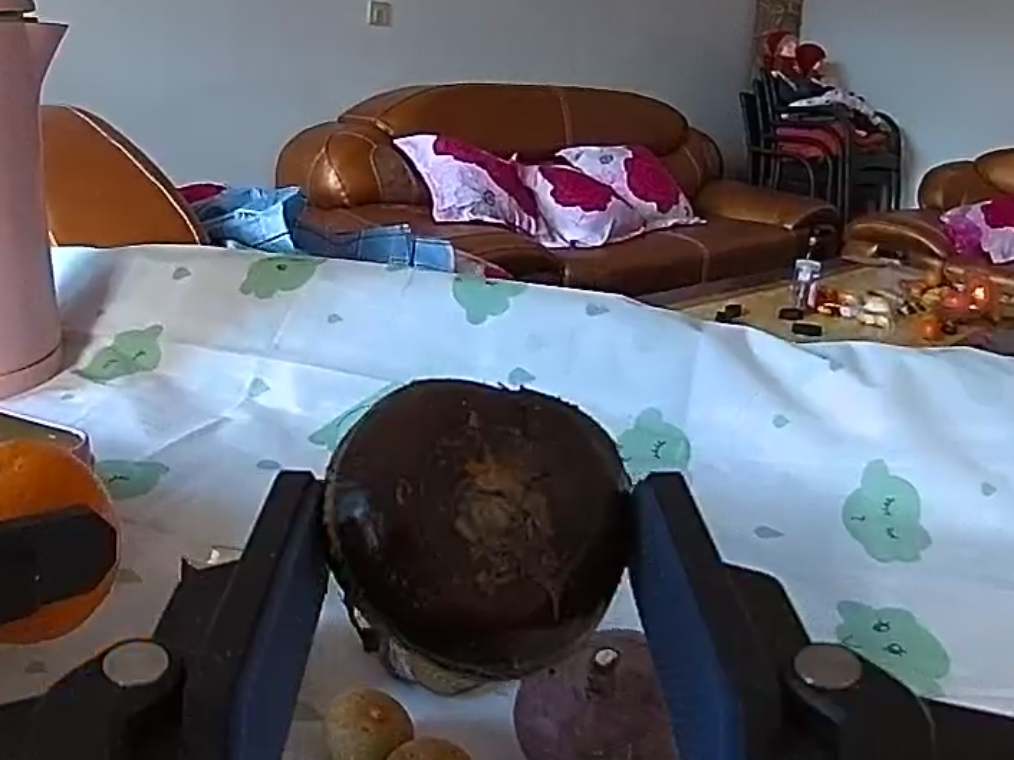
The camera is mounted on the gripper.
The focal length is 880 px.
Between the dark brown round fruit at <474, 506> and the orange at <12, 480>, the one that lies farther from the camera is the orange.
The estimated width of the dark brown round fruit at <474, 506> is 4.0 cm.
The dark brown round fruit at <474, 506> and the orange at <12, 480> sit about 11.1 cm from each other.
